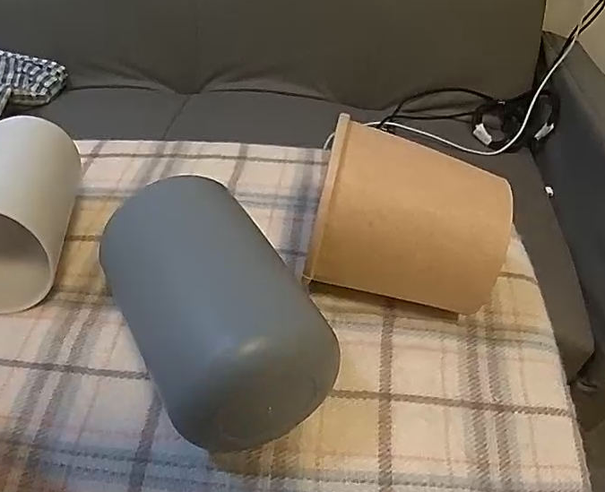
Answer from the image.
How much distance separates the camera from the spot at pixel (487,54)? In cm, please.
~85.8 centimetres
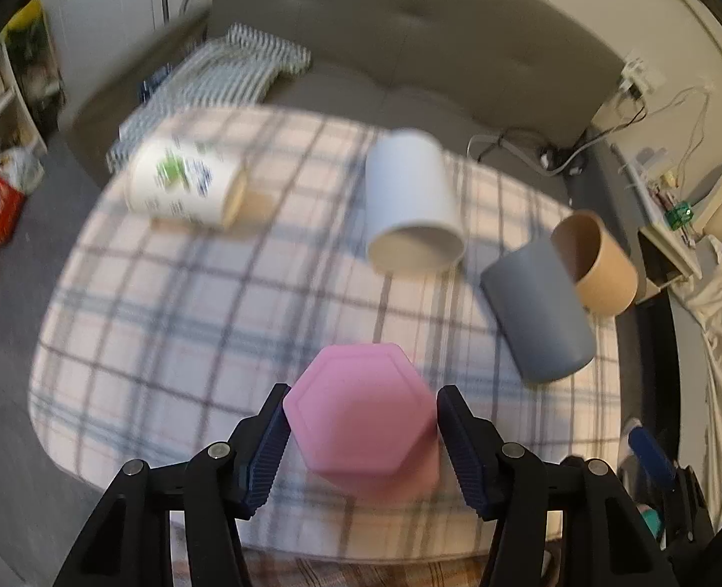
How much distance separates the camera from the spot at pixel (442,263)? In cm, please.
~23.4 centimetres
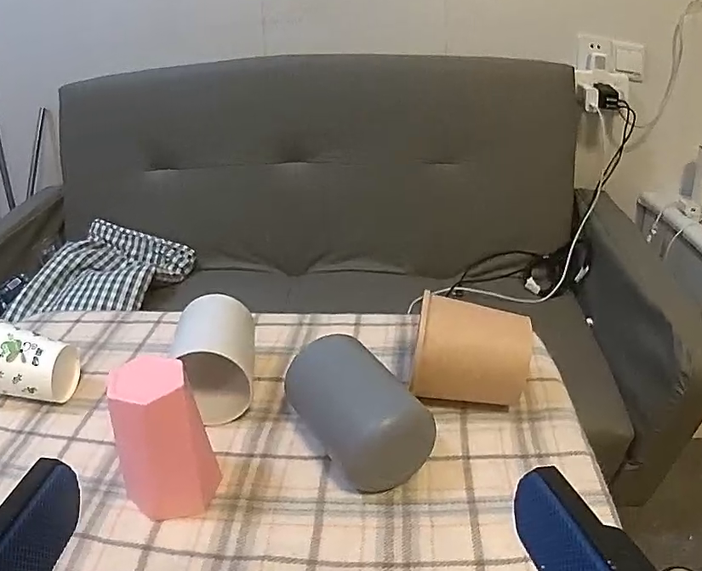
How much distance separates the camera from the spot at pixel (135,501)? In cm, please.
~30.7 centimetres
